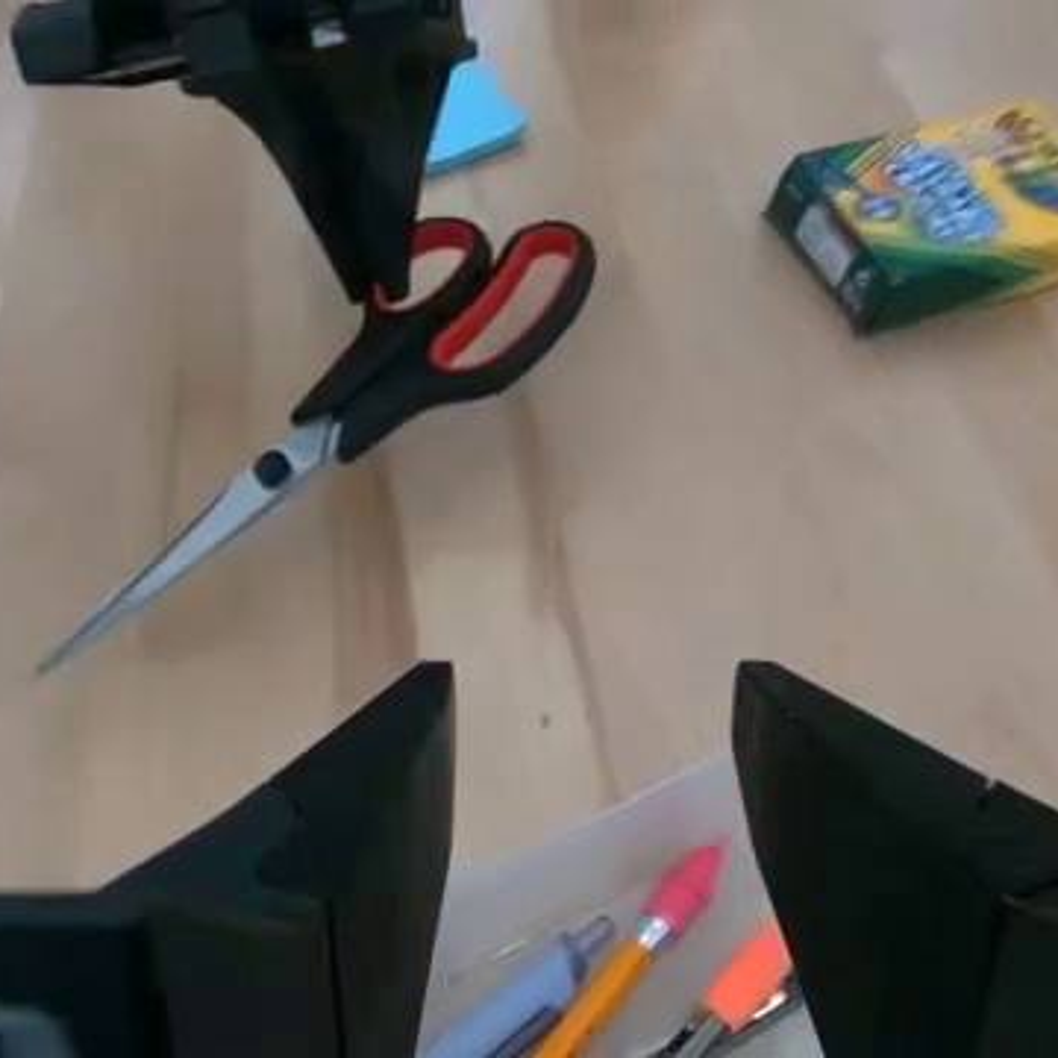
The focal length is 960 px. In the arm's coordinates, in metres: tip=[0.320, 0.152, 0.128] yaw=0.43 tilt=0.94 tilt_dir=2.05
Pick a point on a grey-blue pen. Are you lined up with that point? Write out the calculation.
Grey-blue pen: at (545, 985)
Spot straight below the gripper: (583, 928)
Error right in the picture ≈ -0.008 m
Error up in the picture ≈ -0.014 m
Picture right, in the arm's axes = (cos(yaw), sin(yaw)) = (cos(0.43), sin(0.43)) = (0.909, 0.417)
Picture up, in the arm's axes = (-sin(yaw), cos(yaw)) = (-0.417, 0.909)
Move = error right * picture right + error up * picture up = -0.008 * (0.909, 0.417) + (-0.014) * (-0.417, 0.909) = (-0.001, -0.016) m
Target = tip + move = (0.320, 0.152) + (-0.001, -0.016) = (0.319, 0.136) m
Distance to move = sqrt((-0.001)^2 + (-0.016)^2) = 0.016 m
Lined up (within 0.02 m)? 0.016 < 0.02, so yes
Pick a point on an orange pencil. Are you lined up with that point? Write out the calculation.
Orange pencil: at (683, 894)
Spot straight below the gripper: (583, 928)
Error right in the picture ≈ 0.024 m
Error up in the picture ≈ 0.007 m
Picture right, in the arm's axes = (cos(yaw), sin(yaw)) = (cos(0.43), sin(0.43)) = (0.909, 0.417)
Picture up, in the arm's axes = (-sin(yaw), cos(yaw)) = (-0.417, 0.909)
Move = error right * picture right + error up * picture up = 0.024 * (0.909, 0.417) + 0.007 * (-0.417, 0.909) = (0.019, 0.016) m
Target = tip + move = (0.320, 0.152) + (0.019, 0.016) = (0.339, 0.168) m
Distance to move = sqrt(0.019^2 + 0.016^2) = 0.025 m
Lined up (within 0.02 m)? 0.025 >= 0.02, so no
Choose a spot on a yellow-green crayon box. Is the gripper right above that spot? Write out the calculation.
Yellow-green crayon box: at (950, 216)
Spot straight below the gripper: (583, 928)
Error right in the picture ≈ 0.136 m
Error up in the picture ≈ 0.226 m
Picture right, in the arm's axes = (cos(yaw), sin(yaw)) = (cos(0.43), sin(0.43)) = (0.909, 0.417)
Picture up, in the arm's axes = (-sin(yaw), cos(yaw)) = (-0.417, 0.909)
Move = error right * picture right + error up * picture up = 0.136 * (0.909, 0.417) + 0.226 * (-0.417, 0.909) = (0.029, 0.262) m
Target = tip + move = (0.320, 0.152) + (0.029, 0.262) = (0.349, 0.414) m
Distance to move = sqrt(0.029^2 + 0.262^2) = 0.264 m
Lined up (within 0.02 m)? 0.264 >= 0.02, so no
